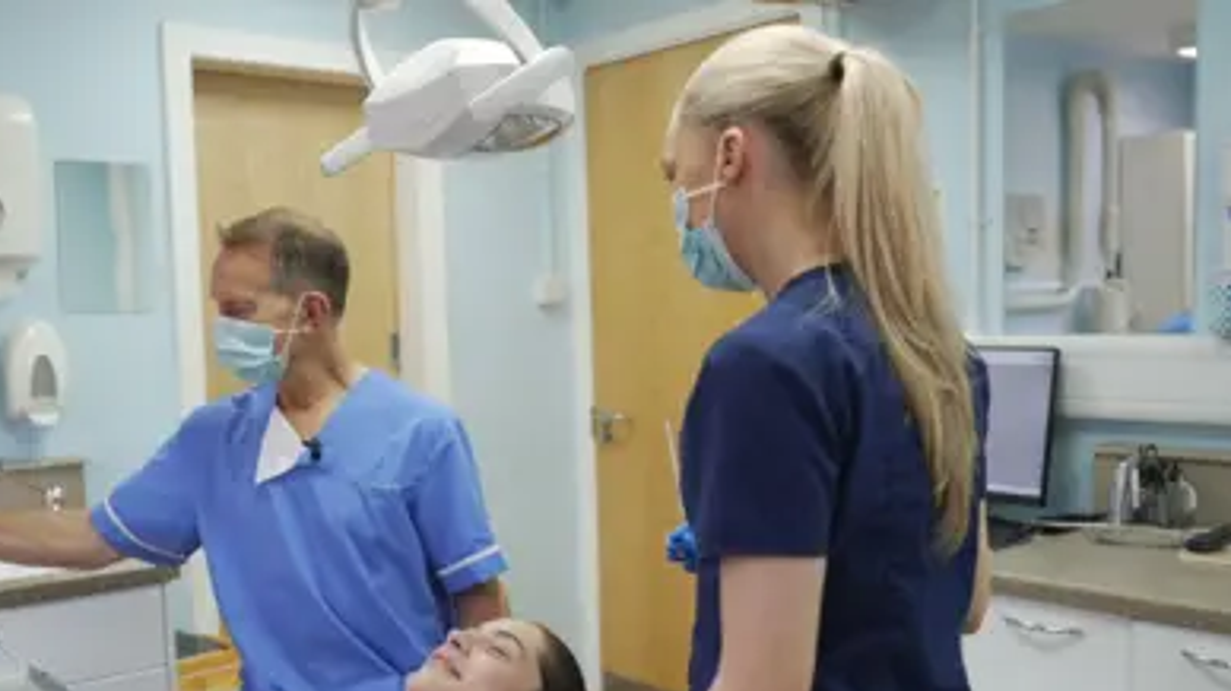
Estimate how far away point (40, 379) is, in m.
3.092
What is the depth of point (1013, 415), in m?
2.916
